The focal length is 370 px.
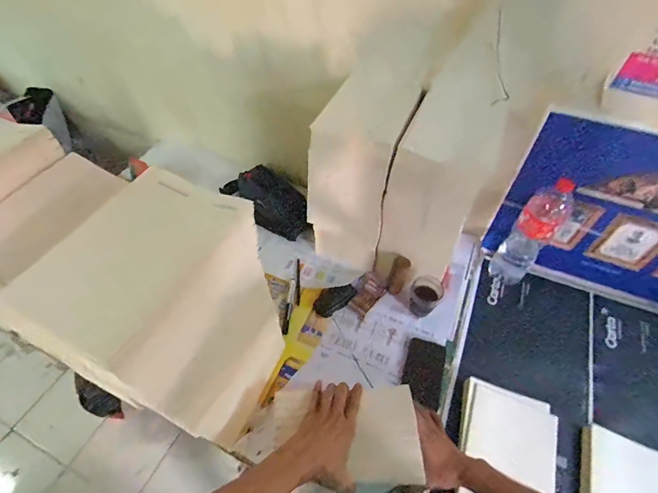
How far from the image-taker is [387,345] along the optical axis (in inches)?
32.69

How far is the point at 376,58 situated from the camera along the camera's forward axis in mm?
795

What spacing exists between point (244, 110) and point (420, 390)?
0.83 m

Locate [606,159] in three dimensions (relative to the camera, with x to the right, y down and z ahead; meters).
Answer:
(0.590, -0.185, 0.785)

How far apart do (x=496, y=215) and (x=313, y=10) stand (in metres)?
0.66

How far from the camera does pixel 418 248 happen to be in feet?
2.78

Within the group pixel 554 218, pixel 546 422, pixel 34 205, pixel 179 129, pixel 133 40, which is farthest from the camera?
pixel 179 129

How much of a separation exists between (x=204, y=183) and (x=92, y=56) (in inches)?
20.66

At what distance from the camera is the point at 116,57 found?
43.32 inches

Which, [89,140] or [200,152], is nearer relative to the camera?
[200,152]

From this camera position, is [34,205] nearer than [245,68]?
Yes

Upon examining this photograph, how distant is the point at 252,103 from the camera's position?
98.5cm

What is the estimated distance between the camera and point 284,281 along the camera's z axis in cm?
93.7

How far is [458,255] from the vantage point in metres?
0.97

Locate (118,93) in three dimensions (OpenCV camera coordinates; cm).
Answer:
(-71.7, -52.1, 125.5)

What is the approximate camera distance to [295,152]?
3.434ft

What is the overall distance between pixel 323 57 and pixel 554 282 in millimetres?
849

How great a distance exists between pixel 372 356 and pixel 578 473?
1.512 feet

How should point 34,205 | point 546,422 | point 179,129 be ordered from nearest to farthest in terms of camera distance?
point 34,205, point 546,422, point 179,129

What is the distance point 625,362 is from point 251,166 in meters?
1.12

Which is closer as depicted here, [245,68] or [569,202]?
[569,202]

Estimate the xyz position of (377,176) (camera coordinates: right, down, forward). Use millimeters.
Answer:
(97, -141, 740)

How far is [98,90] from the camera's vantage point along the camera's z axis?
127.7cm
